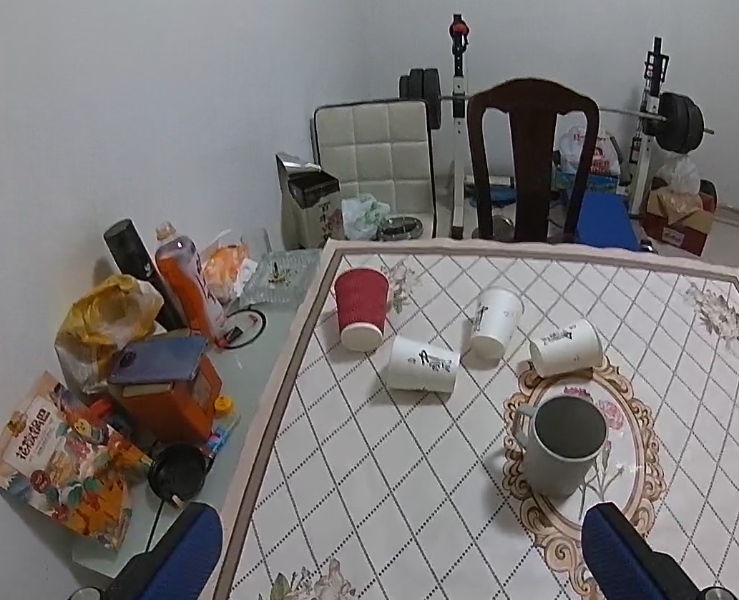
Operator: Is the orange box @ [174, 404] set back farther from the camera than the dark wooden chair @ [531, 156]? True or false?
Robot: False
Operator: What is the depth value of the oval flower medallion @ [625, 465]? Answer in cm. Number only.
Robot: 44.6
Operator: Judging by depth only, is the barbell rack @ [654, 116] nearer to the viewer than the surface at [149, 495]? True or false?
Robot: False
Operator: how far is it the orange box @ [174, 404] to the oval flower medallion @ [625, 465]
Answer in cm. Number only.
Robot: 57.3
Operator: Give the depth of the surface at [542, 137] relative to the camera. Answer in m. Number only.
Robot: 1.224
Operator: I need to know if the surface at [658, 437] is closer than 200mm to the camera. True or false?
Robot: False
